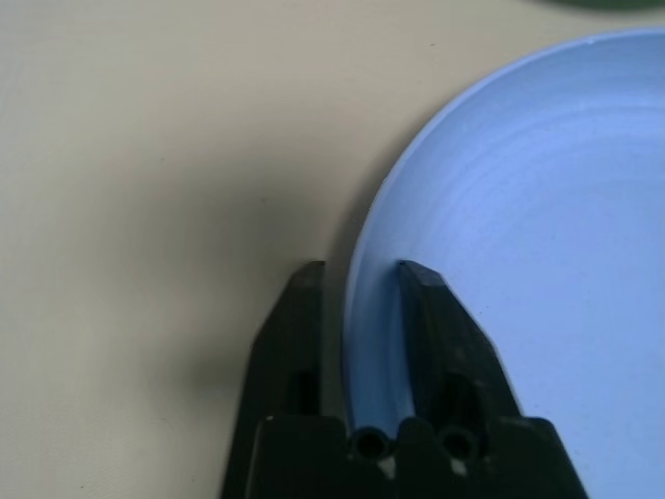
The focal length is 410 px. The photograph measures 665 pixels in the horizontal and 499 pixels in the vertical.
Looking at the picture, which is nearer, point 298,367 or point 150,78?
point 298,367

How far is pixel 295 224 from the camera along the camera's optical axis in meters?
0.14

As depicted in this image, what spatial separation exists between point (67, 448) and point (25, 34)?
0.14m

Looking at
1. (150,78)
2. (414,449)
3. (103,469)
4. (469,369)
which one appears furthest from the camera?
(150,78)

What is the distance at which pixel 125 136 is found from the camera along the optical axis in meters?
0.14

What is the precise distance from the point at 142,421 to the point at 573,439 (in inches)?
5.44

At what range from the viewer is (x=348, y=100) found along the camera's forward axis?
152mm

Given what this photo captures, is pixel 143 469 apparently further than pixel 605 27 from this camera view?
No

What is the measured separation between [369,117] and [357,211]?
3.6cm

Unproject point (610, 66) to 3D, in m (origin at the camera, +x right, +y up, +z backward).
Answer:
(0.093, 0.062, -0.136)

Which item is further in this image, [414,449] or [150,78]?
[150,78]

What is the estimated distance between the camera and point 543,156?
0.459ft

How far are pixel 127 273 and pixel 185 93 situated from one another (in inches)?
2.67

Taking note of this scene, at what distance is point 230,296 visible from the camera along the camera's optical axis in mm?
134

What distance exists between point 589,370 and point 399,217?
0.08 meters

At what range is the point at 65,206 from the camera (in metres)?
0.14

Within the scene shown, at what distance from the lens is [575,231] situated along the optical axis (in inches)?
5.56

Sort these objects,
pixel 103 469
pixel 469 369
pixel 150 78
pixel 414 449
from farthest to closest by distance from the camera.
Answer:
pixel 150 78
pixel 103 469
pixel 469 369
pixel 414 449

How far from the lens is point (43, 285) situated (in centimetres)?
13.1

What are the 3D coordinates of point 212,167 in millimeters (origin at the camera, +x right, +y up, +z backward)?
(-42, 29, -143)

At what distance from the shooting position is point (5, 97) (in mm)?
143

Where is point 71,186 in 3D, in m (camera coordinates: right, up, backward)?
(-0.089, 0.022, -0.138)

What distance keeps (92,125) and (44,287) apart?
0.191ft
